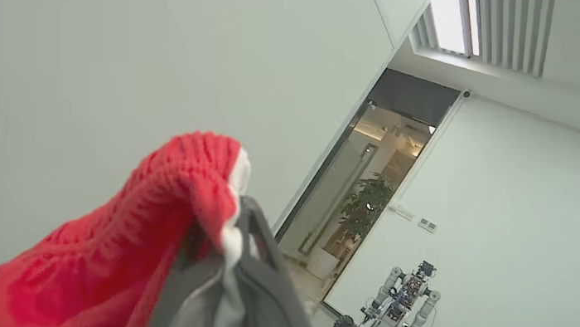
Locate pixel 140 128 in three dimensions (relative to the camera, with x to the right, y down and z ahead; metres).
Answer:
(-0.262, -0.062, 0.698)

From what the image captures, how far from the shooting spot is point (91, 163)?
65.1cm

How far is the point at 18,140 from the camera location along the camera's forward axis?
1.774 feet

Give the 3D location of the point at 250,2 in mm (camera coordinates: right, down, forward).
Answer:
(-73, -292, 767)

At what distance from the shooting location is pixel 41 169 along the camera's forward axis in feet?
1.920

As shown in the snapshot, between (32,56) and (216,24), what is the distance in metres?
0.322

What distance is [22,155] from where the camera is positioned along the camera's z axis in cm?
55.3

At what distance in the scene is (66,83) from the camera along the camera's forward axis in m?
0.562

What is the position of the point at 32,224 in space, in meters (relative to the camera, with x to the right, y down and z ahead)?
(-0.424, 0.101, 0.615)

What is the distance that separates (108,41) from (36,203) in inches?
11.21

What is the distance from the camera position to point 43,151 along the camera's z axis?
0.578 m

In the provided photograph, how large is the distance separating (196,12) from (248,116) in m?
0.263

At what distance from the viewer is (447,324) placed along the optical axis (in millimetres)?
3247

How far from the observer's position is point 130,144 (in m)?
0.698

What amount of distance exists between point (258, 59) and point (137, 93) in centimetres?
27.7

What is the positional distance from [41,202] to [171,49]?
13.12 inches

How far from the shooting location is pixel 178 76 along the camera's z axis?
0.713m

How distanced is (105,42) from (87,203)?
0.282 meters
